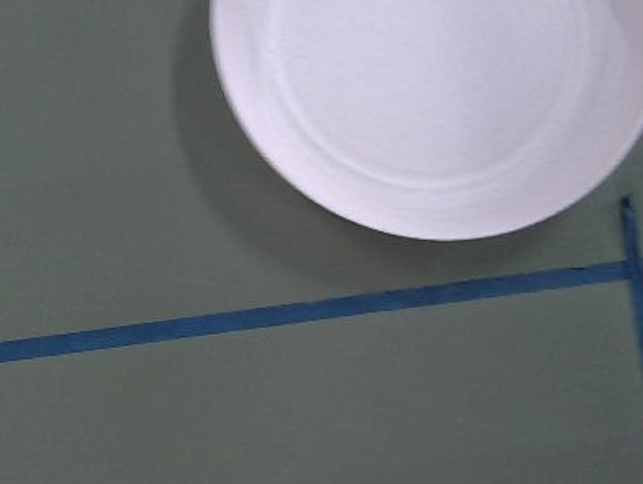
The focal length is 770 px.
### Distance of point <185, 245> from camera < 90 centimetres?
Yes.

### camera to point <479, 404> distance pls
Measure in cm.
39.5

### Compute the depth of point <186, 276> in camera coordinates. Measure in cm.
38.2

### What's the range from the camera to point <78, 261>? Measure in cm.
37.4

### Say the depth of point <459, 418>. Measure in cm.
39.2

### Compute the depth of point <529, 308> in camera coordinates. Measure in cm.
40.6

